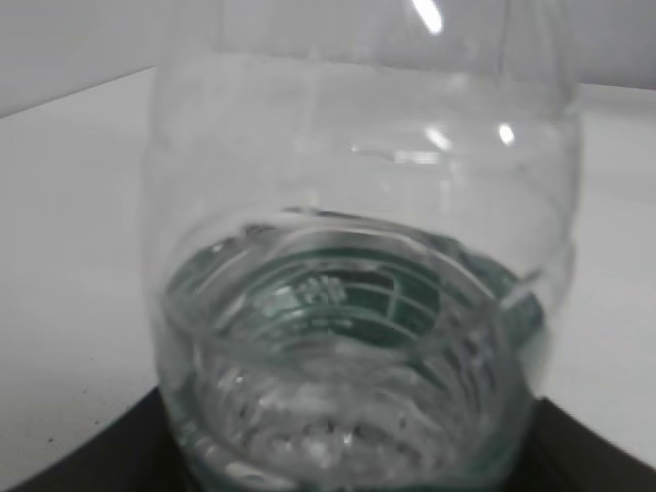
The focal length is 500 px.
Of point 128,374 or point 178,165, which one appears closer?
point 128,374

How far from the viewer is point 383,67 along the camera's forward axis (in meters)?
0.495

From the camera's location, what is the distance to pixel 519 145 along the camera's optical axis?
1.276ft

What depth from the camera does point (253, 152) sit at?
13.97 inches

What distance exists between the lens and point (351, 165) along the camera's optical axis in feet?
1.142

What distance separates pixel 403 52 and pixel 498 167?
19.8 centimetres

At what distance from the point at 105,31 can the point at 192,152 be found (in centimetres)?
23.7

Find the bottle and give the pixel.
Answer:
[359, 308]

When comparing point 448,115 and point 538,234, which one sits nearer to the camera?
point 538,234

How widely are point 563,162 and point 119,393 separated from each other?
319 millimetres

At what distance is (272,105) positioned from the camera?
1.376 ft

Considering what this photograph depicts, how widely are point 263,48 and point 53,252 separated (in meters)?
0.314

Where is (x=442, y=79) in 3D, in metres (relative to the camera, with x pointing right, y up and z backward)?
(0.111, 0.146, -0.492)

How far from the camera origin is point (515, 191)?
0.321 meters

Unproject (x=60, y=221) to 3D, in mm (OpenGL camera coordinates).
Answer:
(-144, 4, -274)

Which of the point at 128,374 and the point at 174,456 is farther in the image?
the point at 128,374

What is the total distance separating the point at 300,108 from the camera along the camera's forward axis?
42.1 cm

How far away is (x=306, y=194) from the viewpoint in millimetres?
311
